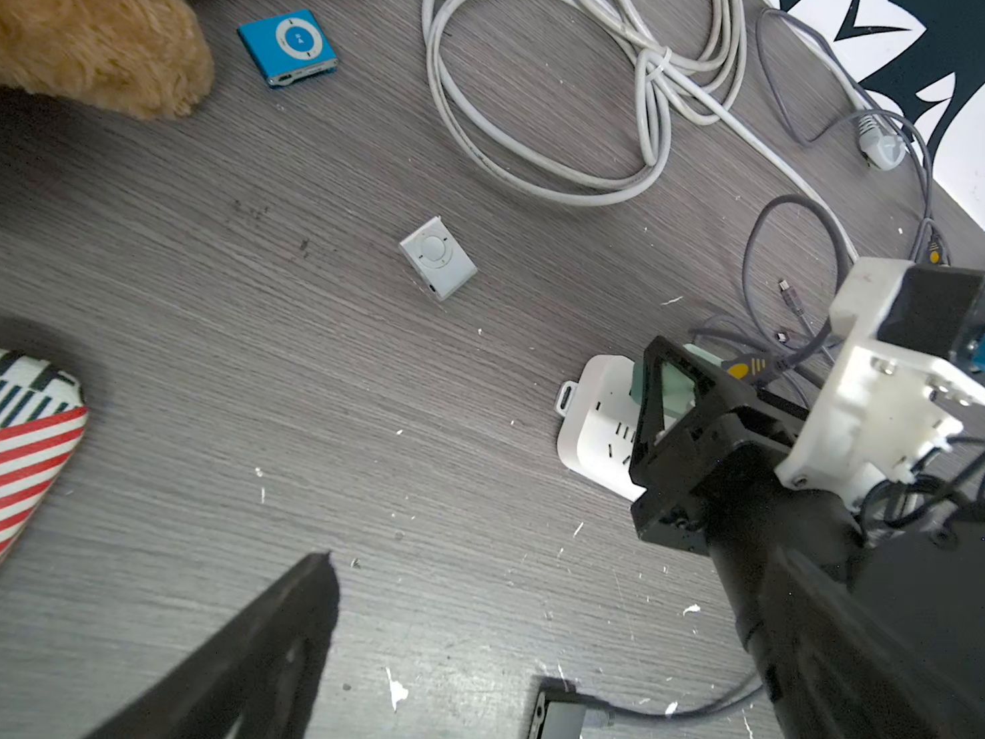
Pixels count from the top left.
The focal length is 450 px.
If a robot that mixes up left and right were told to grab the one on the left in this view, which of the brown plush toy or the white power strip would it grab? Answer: the white power strip
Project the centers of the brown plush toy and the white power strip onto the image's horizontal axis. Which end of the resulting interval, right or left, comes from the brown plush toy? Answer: left
